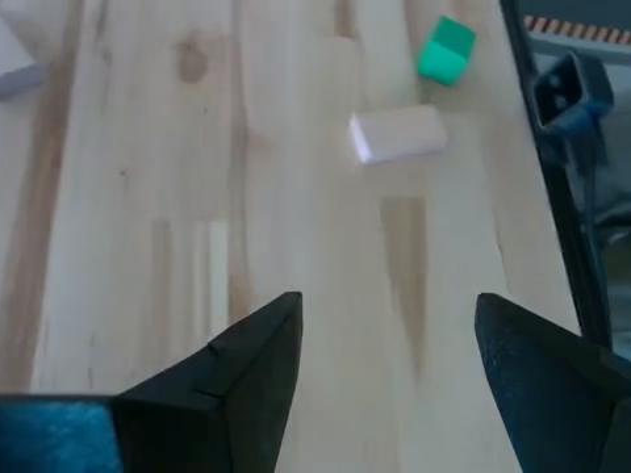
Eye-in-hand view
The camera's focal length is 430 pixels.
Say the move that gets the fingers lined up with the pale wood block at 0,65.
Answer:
Left by 19.9 centimeters; up by 6.7 centimeters
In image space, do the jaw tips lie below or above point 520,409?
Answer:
Above
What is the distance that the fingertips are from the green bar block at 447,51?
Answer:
About 24.6 centimeters
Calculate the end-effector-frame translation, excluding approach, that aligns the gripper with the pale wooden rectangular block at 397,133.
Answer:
Right by 1.6 centimeters; up by 2.5 centimeters
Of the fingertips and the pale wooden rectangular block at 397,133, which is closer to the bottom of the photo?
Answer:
The fingertips
